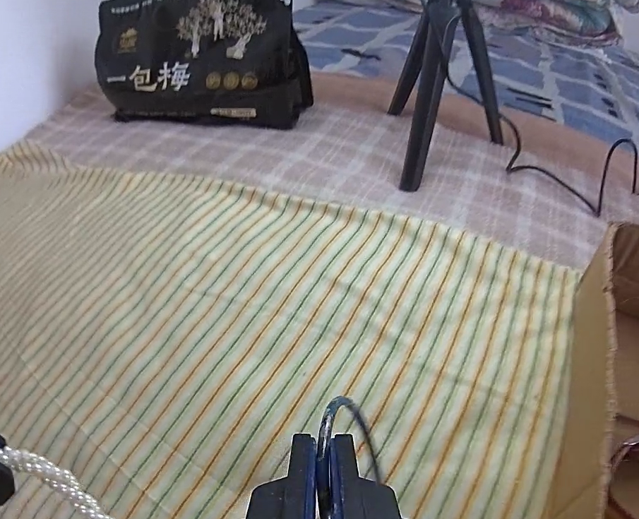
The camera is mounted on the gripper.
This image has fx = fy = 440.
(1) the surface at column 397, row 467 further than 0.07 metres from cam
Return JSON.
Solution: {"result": true}
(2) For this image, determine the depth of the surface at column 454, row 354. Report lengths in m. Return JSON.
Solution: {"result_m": 0.214}
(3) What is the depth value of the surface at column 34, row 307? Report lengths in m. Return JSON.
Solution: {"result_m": 0.247}
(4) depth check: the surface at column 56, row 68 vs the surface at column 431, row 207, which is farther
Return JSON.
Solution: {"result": "surface at column 56, row 68"}
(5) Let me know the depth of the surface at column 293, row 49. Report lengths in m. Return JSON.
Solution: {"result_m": 0.365}
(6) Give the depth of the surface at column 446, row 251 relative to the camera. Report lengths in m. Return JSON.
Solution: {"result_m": 0.266}
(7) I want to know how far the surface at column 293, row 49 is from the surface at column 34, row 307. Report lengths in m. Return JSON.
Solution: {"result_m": 0.300}
